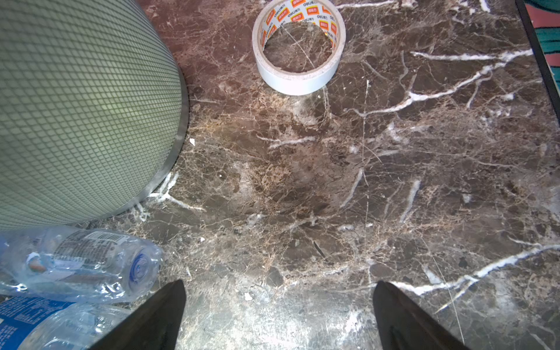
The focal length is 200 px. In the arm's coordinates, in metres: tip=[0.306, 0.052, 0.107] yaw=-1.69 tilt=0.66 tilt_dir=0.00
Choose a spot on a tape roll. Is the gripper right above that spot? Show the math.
Tape roll: at (319, 12)
Spot straight below the gripper: (284, 256)
Gap right in the picture ≈ 0.040 m
Gap up in the picture ≈ 0.230 m
Picture right, in the arm's axes = (cos(yaw), sin(yaw)) = (cos(-1.69), sin(-1.69)) = (-0.119, -0.993)
Picture up, in the arm's axes = (-sin(yaw), cos(yaw)) = (0.993, -0.119)
Move = gap right · picture right + gap up · picture up = 0.040 · (-0.119, -0.993) + 0.230 · (0.993, -0.119) = (0.224, -0.067) m
Target = tip + move = (0.306, 0.052) + (0.224, -0.067) = (0.530, -0.015) m
Distance to move = √(0.224² + (-0.067)²) = 0.234 m
Lined up (within 0.02 m)? 0.234 ≥ 0.02, so no
